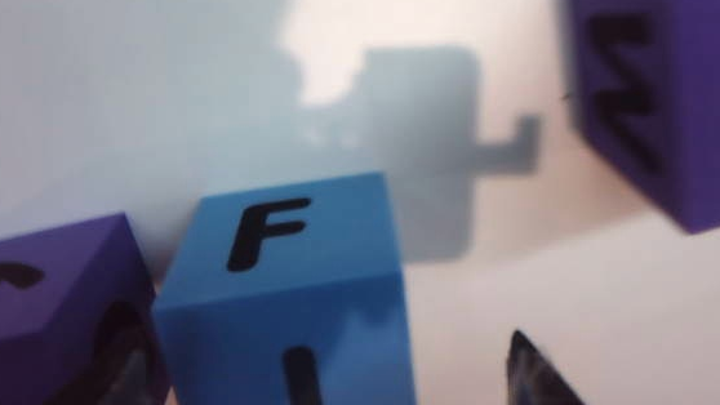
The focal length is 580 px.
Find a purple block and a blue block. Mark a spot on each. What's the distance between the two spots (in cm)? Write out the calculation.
Purple block: pixel (678, 18), depth ≈ 10.4 cm
Blue block: pixel (283, 312), depth ≈ 11.7 cm
Difference across the image ≈ 9.2 cm
Depth difference = 11.7 − 10.4 = 1.3 cm
Straight-line distance = √(difference across the image² + depth difference²) = √(9.2² + 1.3²) = 9.3 cm
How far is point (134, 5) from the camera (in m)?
0.143
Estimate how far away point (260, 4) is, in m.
0.145
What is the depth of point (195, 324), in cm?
11.6
